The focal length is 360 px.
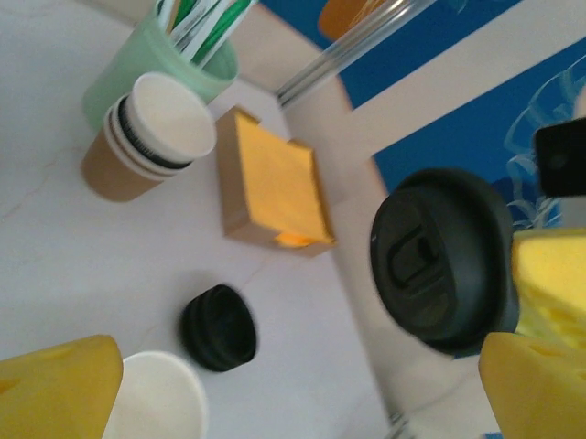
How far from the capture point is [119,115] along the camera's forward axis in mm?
312

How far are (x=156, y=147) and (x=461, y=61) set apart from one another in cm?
59.4

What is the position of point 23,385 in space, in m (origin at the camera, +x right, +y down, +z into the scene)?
(-0.051, 0.032, 0.068)

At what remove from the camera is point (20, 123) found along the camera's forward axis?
35.2 centimetres

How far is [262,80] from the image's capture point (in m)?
0.807

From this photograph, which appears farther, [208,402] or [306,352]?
[306,352]

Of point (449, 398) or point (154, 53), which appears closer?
point (154, 53)

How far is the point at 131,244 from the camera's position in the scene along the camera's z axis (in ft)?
1.285

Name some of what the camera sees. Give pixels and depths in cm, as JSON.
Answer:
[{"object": "orange-topped box", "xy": [275, 178], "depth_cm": 59.4}, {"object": "round black lid", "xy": [444, 256], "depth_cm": 13.9}]

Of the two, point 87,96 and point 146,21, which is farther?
point 87,96

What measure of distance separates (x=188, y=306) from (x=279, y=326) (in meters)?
0.169

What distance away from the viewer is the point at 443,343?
0.161 meters

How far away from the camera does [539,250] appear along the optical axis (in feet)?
0.441

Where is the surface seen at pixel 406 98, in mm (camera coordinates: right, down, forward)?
(225, -240, 711)

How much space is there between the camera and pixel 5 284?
0.952ft

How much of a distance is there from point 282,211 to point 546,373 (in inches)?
20.04

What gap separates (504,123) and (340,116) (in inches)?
12.74

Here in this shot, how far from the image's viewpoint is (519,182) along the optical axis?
0.595 m
